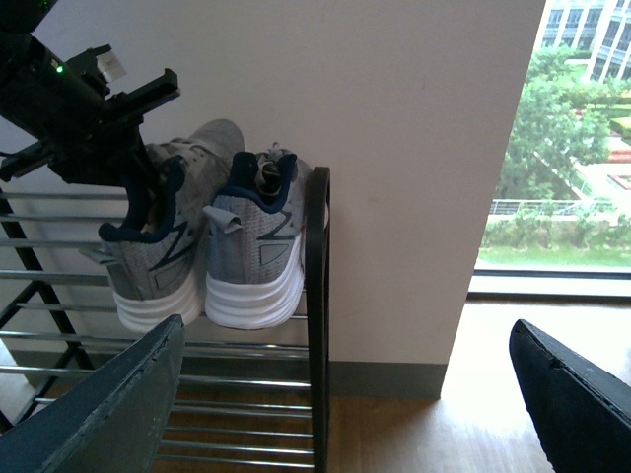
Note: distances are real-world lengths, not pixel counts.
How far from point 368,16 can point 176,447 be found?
0.795m

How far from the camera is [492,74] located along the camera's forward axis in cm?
45.5

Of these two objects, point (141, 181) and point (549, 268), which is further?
point (549, 268)

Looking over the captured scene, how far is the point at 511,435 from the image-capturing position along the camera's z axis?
0.776 meters

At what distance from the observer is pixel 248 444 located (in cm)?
76.3

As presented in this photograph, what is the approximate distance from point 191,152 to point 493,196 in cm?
41.5

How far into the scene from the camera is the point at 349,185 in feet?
1.794

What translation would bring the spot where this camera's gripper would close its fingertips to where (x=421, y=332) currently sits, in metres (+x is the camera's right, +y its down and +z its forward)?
(0.185, 0.144, 0.615)

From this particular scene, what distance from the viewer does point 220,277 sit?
29.0 centimetres

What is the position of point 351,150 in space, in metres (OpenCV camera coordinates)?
(0.047, -0.120, 0.518)

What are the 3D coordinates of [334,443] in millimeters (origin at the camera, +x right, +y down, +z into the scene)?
(37, 397, 764)

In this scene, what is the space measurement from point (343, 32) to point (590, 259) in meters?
1.103

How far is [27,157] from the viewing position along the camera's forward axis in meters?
0.303

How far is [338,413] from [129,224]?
667mm

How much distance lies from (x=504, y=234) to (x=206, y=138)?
3.210 feet

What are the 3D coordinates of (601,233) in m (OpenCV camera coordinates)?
(0.809, -0.023, 1.099)

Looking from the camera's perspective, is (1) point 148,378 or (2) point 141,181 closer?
(1) point 148,378

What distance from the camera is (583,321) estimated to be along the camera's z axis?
1065 mm

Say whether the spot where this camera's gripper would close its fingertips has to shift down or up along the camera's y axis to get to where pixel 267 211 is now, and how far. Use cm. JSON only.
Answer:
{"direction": "up", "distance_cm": 4.4}

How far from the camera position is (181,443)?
0.753 m

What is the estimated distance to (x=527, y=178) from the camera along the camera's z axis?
1006mm

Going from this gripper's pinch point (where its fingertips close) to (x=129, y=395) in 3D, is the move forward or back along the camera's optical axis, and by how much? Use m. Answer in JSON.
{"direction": "back", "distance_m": 0.026}

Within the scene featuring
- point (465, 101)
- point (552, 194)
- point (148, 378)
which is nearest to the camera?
point (148, 378)

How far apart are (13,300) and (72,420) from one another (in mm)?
802

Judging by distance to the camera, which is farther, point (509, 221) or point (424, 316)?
point (509, 221)

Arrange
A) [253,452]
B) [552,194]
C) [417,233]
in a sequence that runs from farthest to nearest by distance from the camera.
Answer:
[552,194]
[253,452]
[417,233]

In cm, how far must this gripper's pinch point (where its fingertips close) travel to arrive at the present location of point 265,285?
20.0
